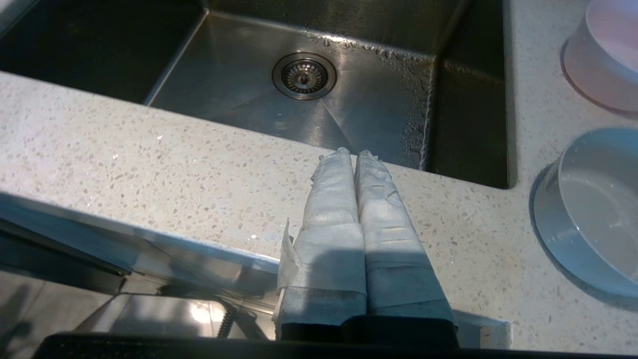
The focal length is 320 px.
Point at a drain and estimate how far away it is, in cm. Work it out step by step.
Location: (304, 74)
Edge pixels: (272, 76), (335, 76)
Apparent span = 335 - 272 = 63 px
Real span: about 11.6 cm
Depth = focal length * real span / apparent span = 320 * 11.6 / 63 = 58.9 cm
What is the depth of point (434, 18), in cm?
55.4
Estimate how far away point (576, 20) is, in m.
0.345
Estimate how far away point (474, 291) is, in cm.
20.7
